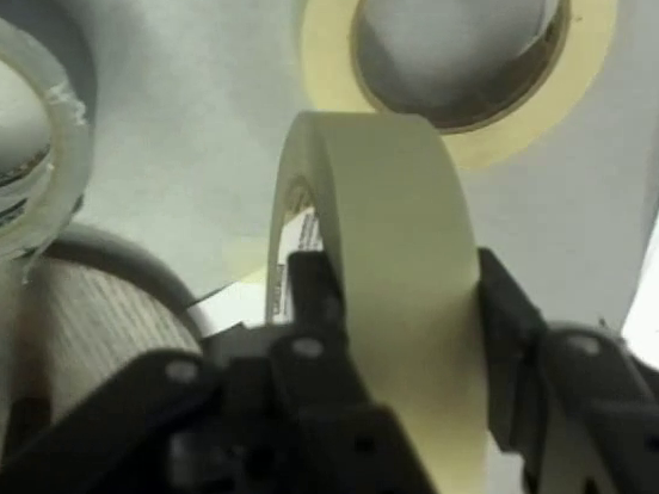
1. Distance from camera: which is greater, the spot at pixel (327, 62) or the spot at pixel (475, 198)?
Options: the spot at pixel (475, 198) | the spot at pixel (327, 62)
the spot at pixel (475, 198)
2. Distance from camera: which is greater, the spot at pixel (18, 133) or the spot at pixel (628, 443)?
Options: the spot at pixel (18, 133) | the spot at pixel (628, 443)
the spot at pixel (18, 133)
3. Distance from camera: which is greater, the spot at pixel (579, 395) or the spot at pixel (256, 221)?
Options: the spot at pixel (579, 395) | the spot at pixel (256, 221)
the spot at pixel (256, 221)
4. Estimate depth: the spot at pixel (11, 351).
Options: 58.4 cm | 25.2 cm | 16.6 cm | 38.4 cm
38.4 cm
